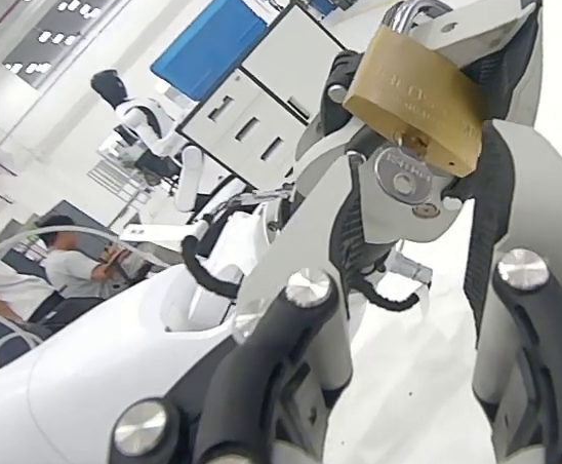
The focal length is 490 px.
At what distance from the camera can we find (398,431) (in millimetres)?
348

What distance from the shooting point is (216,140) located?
1.939 metres

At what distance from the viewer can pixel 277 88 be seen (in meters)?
1.929

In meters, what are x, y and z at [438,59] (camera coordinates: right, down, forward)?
(0.052, -0.058, 0.151)

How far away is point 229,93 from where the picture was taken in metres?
1.885

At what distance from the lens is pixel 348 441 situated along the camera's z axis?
393 mm

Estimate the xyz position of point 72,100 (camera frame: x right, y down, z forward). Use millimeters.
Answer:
(-2566, -1666, 6497)

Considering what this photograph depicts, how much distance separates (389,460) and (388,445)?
10 mm

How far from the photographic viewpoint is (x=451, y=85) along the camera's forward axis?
152 mm

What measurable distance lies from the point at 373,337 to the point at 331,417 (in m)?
0.073

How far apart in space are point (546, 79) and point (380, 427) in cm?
33.7

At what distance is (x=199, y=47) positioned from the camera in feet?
6.315

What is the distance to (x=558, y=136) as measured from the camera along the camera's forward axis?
14.01 inches

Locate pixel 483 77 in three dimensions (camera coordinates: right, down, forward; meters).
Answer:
(0.070, -0.053, 0.154)

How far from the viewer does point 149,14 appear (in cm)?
628.7
